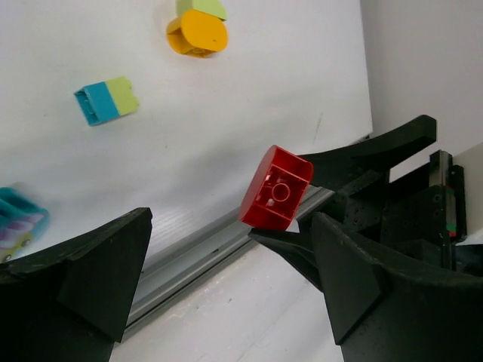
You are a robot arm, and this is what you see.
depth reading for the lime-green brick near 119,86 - 26.1 cm.
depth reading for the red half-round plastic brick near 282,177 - 21.7 cm.
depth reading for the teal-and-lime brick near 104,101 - 25.3 cm.
